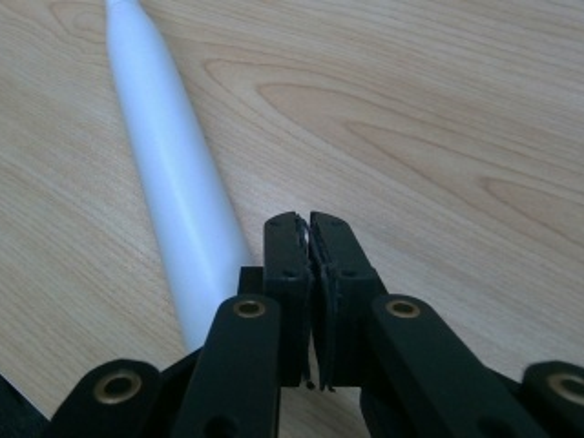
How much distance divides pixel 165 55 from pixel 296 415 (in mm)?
141

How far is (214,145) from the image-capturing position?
0.486ft

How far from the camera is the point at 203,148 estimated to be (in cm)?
14.1

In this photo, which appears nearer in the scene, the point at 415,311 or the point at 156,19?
the point at 415,311

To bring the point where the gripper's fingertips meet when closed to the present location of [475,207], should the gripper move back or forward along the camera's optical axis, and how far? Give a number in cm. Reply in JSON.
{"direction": "forward", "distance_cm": 1.8}

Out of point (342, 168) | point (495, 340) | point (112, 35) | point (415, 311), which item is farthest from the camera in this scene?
point (112, 35)

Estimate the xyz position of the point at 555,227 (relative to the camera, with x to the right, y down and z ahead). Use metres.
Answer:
(0.081, 0.003, 0.126)

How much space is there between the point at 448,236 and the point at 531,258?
0.96 inches

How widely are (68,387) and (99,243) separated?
4.7 centimetres

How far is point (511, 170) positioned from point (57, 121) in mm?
174

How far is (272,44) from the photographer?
0.548 ft

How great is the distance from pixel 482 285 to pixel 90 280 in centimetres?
12.5

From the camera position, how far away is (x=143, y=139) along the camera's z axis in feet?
0.457

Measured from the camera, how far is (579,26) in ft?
0.517

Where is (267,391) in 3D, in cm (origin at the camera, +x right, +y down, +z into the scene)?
(-0.3, 2.3, 5.2)

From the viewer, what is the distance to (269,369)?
0.056 metres

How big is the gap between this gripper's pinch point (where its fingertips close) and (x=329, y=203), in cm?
2.7

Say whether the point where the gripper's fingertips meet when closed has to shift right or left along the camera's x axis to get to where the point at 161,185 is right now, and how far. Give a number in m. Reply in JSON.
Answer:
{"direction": "left", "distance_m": 0.046}

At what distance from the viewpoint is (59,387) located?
116 mm

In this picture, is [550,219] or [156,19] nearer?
[550,219]

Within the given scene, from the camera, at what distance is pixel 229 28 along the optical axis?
0.569 feet

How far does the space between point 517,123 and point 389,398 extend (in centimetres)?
11.8

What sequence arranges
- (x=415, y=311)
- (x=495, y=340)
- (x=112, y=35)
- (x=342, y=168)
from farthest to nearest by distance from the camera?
(x=112, y=35), (x=342, y=168), (x=495, y=340), (x=415, y=311)

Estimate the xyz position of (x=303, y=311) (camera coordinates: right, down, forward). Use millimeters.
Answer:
(2, 18, 76)

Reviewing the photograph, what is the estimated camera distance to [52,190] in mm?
146

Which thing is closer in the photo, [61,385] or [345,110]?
[61,385]

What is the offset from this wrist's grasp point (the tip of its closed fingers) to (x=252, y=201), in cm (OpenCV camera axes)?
(-1.6, -1.2, 2.5)
